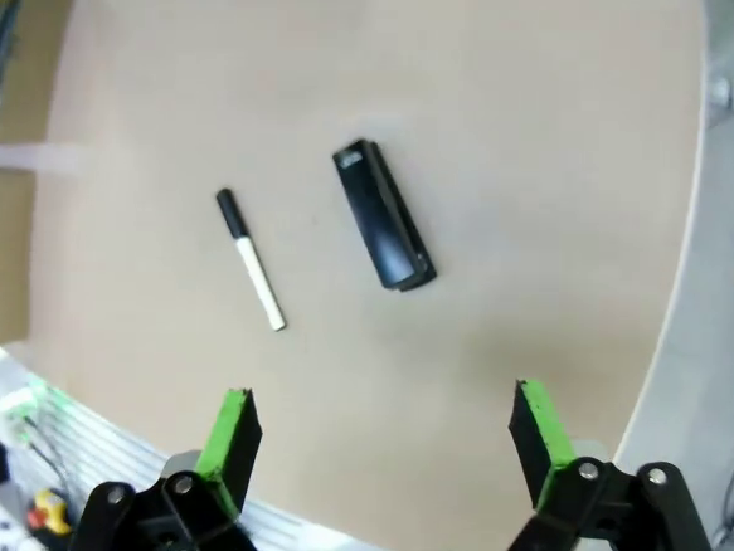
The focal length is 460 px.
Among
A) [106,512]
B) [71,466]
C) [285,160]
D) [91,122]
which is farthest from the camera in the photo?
[71,466]

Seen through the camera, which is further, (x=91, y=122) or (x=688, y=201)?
(x=91, y=122)

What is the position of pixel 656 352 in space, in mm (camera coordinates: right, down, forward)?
(231, 61, 313)

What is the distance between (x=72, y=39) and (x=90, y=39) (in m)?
0.04

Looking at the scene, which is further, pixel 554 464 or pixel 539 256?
pixel 539 256

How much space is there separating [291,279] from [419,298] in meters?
0.11

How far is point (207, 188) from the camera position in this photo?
0.41m

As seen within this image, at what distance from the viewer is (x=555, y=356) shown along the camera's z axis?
13.28 inches

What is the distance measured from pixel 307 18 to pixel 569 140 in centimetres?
25.0

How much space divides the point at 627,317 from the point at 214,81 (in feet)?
1.39

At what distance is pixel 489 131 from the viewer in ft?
1.10

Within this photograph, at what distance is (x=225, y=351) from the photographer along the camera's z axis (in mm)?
425

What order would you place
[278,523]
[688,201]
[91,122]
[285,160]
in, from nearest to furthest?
[688,201] < [285,160] < [91,122] < [278,523]

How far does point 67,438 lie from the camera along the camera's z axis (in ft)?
2.42

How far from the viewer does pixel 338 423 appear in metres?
0.40

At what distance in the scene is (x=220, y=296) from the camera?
42.0 centimetres

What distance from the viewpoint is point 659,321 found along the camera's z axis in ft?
1.02

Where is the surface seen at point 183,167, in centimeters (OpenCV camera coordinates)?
(-18.1, -10.7, 42.1)

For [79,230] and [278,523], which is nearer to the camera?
[79,230]

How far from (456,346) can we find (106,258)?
390 millimetres

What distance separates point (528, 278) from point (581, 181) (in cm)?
8.6

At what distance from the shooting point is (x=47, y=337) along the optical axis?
519mm

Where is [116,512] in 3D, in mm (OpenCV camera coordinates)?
(-56, 53, 82)
